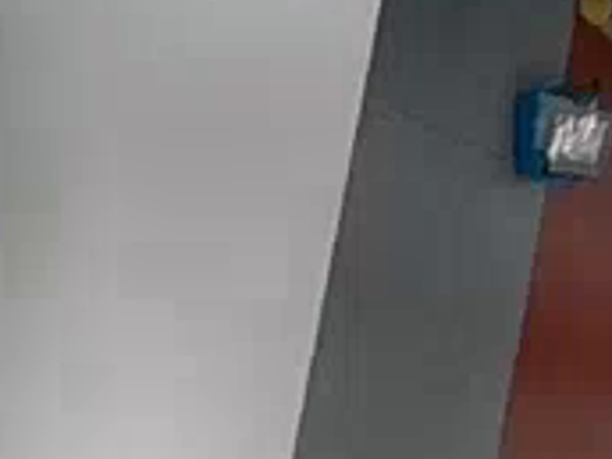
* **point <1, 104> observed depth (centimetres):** 28.1
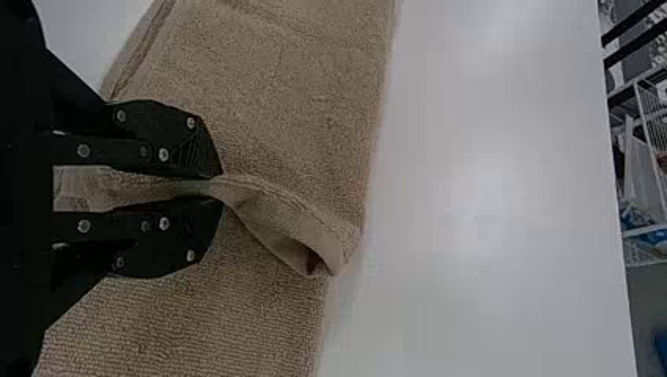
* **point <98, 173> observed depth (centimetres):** 19.3
